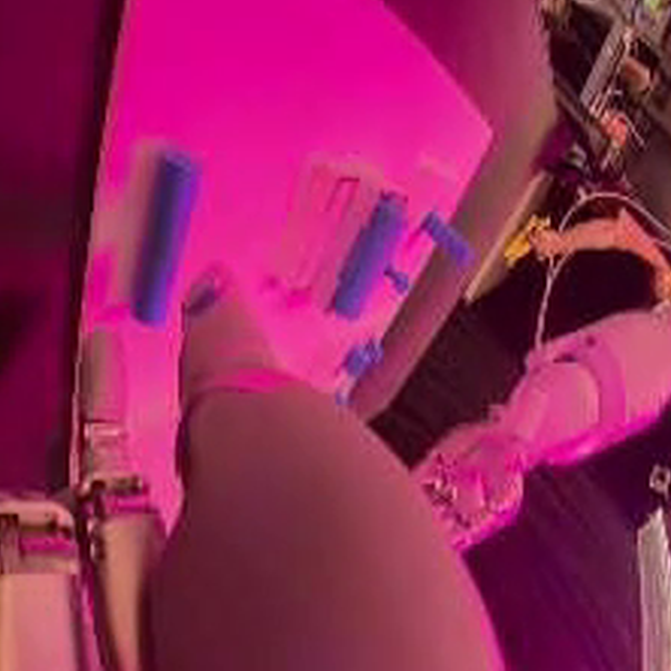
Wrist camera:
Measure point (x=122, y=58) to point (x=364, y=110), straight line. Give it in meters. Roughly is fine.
0.13 meters

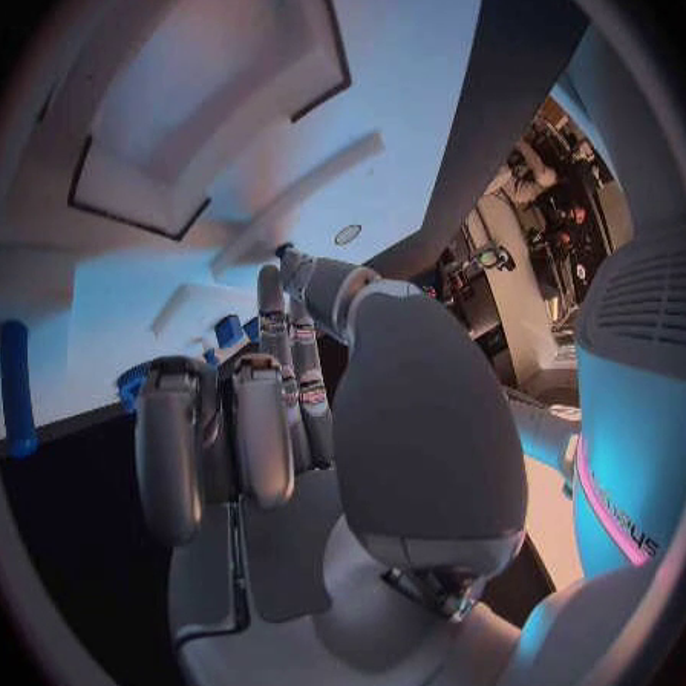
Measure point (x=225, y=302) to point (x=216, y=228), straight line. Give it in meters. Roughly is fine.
0.07 meters

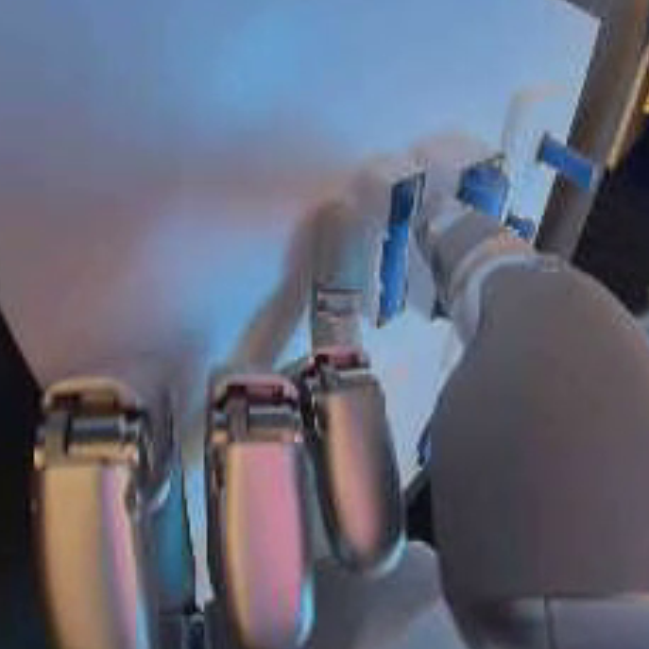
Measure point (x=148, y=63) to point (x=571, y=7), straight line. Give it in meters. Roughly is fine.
0.26 meters

